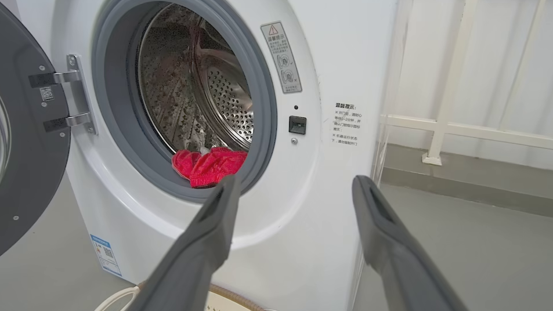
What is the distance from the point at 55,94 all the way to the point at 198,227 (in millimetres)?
543

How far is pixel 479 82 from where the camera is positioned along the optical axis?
111.8 cm

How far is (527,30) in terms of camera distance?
992mm

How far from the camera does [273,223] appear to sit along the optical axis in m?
0.441

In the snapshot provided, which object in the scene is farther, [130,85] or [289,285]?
[130,85]

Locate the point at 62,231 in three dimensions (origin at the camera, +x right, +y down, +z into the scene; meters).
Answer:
(-0.700, 0.248, 0.927)

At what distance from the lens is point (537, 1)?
37.39 inches

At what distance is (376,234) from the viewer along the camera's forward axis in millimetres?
79

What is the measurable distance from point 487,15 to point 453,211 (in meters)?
0.757

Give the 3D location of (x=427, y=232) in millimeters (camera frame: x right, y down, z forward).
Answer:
(499, 254, 907)

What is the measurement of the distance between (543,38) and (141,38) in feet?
4.348

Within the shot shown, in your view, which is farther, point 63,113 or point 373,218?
point 63,113

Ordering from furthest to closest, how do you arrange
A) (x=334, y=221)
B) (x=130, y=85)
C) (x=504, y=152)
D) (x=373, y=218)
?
(x=504, y=152) → (x=130, y=85) → (x=334, y=221) → (x=373, y=218)

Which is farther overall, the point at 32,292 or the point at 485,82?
the point at 485,82

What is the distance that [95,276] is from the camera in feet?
2.471

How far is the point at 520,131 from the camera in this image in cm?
110.1

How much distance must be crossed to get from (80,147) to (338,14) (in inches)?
21.19

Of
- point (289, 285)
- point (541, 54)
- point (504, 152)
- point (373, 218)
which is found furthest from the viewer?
point (504, 152)

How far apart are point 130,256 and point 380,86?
0.635m

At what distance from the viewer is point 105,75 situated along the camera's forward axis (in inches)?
19.06

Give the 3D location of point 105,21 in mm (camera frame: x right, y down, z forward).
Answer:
(-258, -203, 434)

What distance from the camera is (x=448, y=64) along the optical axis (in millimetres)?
1129

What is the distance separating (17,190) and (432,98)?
135.6cm
